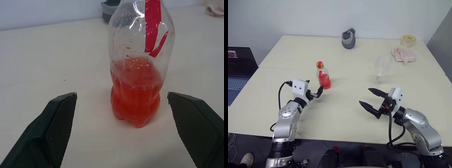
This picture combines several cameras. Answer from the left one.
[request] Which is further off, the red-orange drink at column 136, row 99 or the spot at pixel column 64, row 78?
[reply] The spot at pixel column 64, row 78 is further.
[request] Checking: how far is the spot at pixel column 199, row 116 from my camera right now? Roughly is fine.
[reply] Somewhere near 7cm.
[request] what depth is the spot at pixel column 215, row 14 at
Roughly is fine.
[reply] About 50cm from the camera.
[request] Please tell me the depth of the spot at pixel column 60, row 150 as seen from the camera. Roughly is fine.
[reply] Maybe 7cm.
